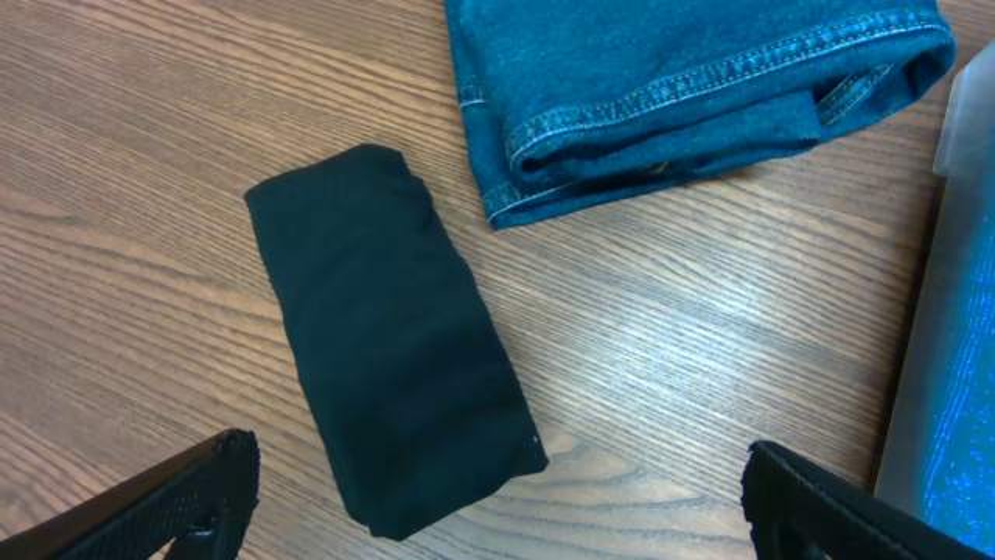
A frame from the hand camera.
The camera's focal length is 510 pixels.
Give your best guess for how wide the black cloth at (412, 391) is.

9.9cm

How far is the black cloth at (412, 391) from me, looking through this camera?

23.8cm

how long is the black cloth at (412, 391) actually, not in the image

18.6cm

